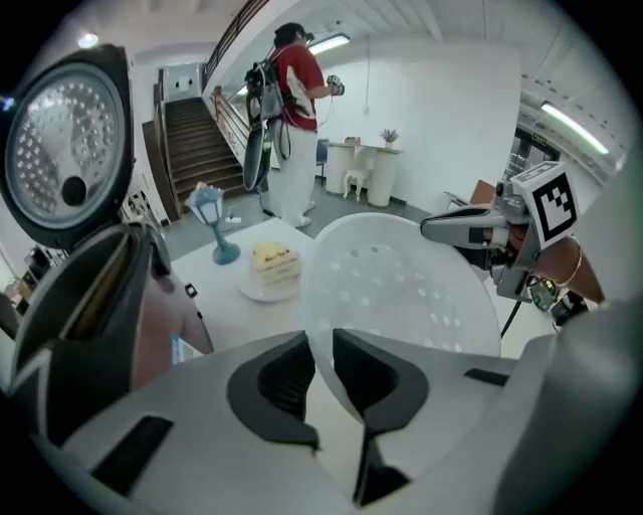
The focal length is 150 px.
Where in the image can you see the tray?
(402, 293)

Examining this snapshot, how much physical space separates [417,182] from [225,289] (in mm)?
2310

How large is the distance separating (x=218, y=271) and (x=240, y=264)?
0.055 metres

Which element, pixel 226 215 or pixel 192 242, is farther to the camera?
pixel 226 215

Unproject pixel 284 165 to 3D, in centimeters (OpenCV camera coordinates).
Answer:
(-26.9, -66.1, 98.8)

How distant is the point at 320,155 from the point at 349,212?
4.359ft

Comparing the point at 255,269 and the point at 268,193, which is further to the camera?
the point at 268,193

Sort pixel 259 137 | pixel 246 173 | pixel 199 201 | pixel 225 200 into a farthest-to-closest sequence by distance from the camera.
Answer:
pixel 225 200 > pixel 246 173 > pixel 259 137 > pixel 199 201

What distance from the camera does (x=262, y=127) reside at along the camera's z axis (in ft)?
2.388

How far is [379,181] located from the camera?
175.8cm

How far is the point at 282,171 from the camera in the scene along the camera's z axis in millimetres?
1037

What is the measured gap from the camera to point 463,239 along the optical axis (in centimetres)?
12.2

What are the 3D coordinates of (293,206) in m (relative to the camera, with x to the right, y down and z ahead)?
(-0.239, -0.425, 1.246)

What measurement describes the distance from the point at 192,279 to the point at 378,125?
8.459 ft

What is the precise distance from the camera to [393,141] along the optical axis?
1497mm

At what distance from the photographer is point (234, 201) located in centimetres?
191.6

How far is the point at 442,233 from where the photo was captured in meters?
0.143

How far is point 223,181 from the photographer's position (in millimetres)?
2046
